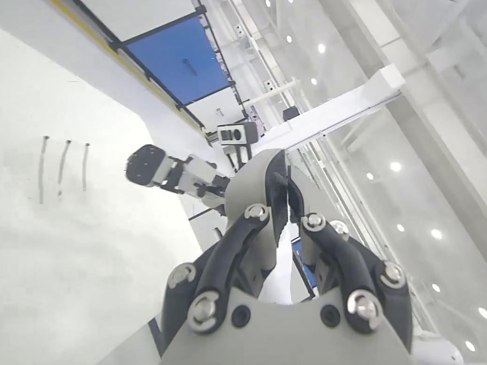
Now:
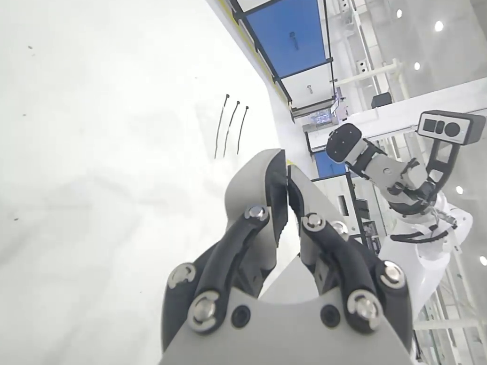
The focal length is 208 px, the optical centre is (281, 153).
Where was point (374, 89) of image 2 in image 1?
[284, 104]
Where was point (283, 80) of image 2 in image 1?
[188, 106]
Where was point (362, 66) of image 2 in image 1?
[269, 85]
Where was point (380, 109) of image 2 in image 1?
[291, 121]
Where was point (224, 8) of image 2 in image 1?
[95, 38]
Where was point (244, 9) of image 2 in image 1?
[122, 39]
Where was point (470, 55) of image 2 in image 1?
[346, 68]
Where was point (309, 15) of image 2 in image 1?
[201, 43]
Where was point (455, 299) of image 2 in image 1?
hidden
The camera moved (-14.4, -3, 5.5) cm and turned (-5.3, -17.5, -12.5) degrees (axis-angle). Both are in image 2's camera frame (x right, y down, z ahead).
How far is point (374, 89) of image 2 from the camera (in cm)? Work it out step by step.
Match in image 1: (284, 104)
Lens distortion: small
Without the rotation = (284, 104) rotated by (5.3, 17.5, 12.5) degrees = (365, 89)
Shift in x = 365 - 374 = -9 px, too small to triangulate
Depth by eye ≈ 436.5 cm
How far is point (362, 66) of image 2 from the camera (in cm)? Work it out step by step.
Match in image 1: (269, 85)
Lens distortion: small
Without the rotation = (269, 85) rotated by (5.3, 17.5, 12.5) degrees = (353, 66)
Shift in x = 353 - 362 = -9 px, too small to triangulate
Depth by eye ≈ 434.8 cm
